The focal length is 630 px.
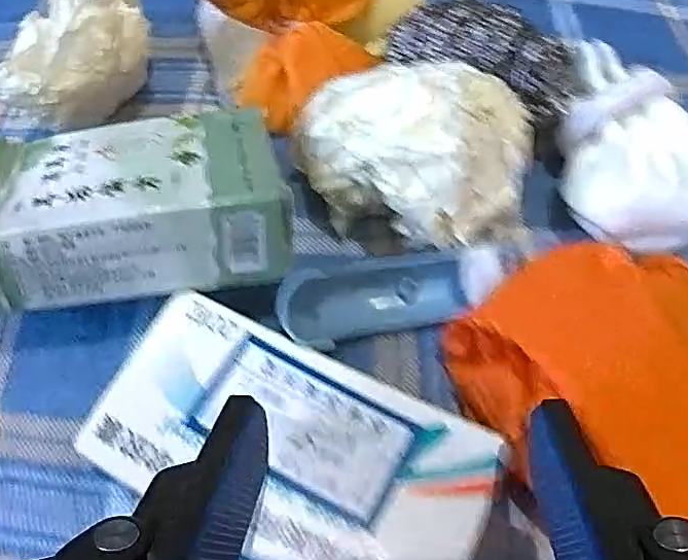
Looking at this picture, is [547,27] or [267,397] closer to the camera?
[267,397]

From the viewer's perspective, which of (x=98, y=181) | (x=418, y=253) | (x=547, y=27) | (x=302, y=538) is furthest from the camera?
(x=547, y=27)

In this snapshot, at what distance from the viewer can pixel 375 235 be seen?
0.19 meters

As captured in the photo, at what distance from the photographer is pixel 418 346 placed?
0.566 ft

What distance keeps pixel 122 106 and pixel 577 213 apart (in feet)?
0.52

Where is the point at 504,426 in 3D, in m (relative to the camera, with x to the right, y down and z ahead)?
(0.038, 0.036, 0.147)

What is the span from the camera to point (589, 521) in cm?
7.9

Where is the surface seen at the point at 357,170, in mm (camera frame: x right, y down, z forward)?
(3, -29, 165)

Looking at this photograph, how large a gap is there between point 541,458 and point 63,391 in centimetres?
12.3

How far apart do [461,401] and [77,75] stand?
148 mm

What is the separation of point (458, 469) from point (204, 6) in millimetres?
183

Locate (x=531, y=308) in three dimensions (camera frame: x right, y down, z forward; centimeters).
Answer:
(4.5, 0.7, 15.0)

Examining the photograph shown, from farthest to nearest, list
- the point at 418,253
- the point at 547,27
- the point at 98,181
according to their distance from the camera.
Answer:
the point at 547,27 → the point at 418,253 → the point at 98,181

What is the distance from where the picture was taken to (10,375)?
6.26 inches

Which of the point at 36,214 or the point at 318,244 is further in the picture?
the point at 318,244

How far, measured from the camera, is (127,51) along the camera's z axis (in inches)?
7.42

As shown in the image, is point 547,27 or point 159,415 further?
point 547,27

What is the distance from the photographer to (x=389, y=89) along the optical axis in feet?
0.53

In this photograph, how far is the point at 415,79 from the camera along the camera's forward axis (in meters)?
0.16

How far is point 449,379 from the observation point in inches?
6.57

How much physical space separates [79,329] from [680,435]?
0.523 feet

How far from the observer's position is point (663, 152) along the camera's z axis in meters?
0.18

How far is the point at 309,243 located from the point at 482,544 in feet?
0.32
